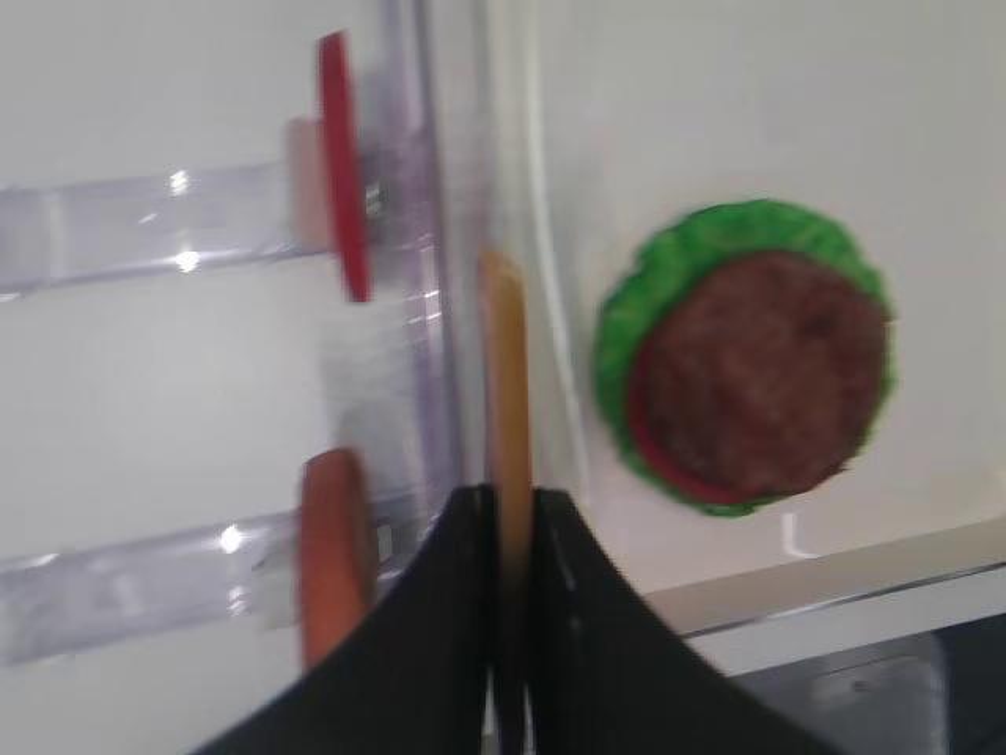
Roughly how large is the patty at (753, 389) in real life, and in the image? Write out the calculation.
Physical size ≈ 8.8 cm
Edge pixels: (689, 472), (843, 277)
Apparent size = √((843 − 689)² + (472 − 277)²) = 248 px
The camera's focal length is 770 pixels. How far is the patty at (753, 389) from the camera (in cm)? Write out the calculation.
Depth = focal length × physical size ÷ apparent size = 770 × 8.8 ÷ 248 = 27.3 cm
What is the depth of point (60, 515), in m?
0.28
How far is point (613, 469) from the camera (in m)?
0.32
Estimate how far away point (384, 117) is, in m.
0.29
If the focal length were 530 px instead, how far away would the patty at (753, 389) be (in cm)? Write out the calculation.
Depth = focal length × physical size ÷ apparent size = 530 × 8.8 ÷ 248 = 18.8 cm
